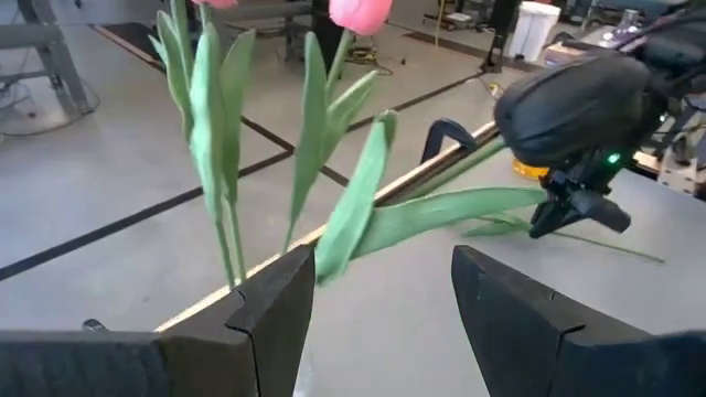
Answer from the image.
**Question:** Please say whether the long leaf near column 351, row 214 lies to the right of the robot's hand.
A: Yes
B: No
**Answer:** B

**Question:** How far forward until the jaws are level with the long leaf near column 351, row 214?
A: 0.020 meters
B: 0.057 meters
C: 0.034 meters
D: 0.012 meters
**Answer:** C

